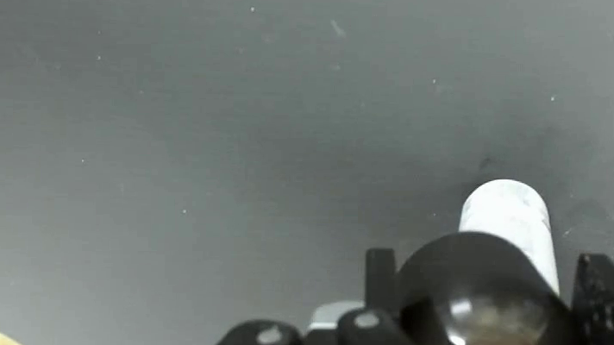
Tell me the distance between the camera and the lid seen at 488,320. I need it in centimetres. Around 14.6 cm
Can you tell me whether point 183,310 or the bottle seen at 512,218 is closer to the camera? The bottle seen at 512,218
Looking at this photo, what's the depth of point 201,314 in centimetres? Around 47.5 cm
How far is point 242,291 from where the picture was taken in centimetres? Around 45.8 cm
Estimate depth: point 157,192. I need it in centimetres. Around 45.1 cm
How distant is the lid seen at 488,320 from point 242,291 in centimetres? Around 32.8 cm
Camera distance of point 379,225 in centimetres? Around 40.9 cm
